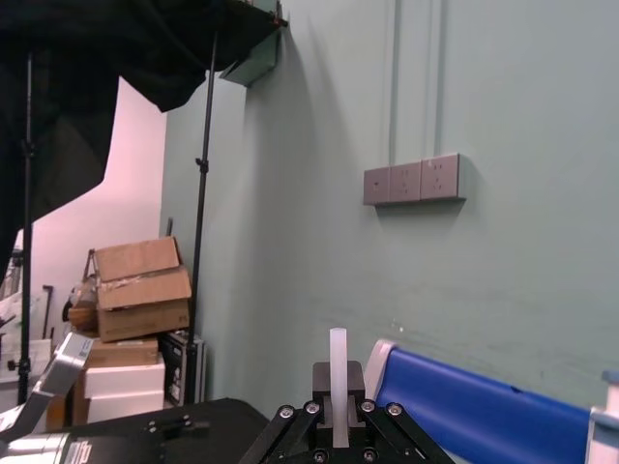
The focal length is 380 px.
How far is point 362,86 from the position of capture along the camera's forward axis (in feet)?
3.348

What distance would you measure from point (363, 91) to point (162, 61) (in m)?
0.616

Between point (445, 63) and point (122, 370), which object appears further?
point (122, 370)

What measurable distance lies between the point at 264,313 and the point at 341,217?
52.4 cm

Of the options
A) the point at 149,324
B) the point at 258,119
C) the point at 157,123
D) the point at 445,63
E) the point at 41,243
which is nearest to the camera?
the point at 445,63

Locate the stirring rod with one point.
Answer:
(338, 353)

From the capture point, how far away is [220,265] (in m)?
1.711

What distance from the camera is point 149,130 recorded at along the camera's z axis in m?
2.537

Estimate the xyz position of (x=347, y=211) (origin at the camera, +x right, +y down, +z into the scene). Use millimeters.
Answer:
(94, -74, 1043)

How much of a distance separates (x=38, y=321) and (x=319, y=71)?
7.194 feet

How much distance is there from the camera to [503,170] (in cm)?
70.2

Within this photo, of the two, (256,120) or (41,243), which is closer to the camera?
(256,120)

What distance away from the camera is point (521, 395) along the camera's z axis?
29.8 centimetres

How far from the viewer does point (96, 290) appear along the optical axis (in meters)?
1.680

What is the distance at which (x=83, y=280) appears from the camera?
5.556ft

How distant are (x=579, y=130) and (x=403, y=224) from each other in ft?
1.248

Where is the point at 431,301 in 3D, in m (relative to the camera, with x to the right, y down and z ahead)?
(0.253, 0.135, 0.812)

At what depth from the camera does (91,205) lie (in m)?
2.376
